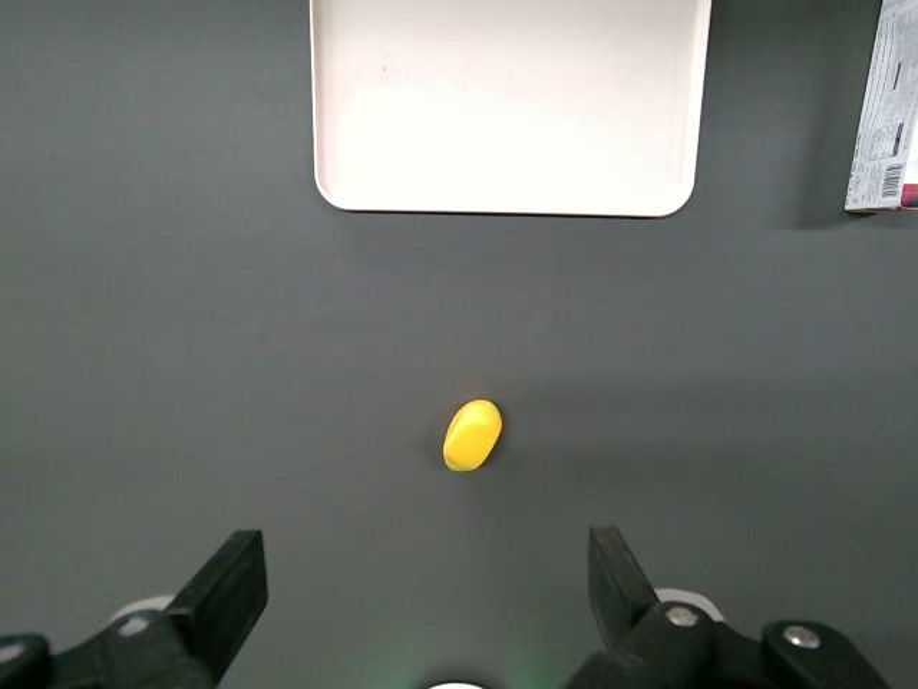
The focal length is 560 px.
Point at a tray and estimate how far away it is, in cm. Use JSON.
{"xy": [509, 101], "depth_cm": 55.6}
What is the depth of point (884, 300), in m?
0.583
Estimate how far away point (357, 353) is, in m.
0.605
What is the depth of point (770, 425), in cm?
61.3
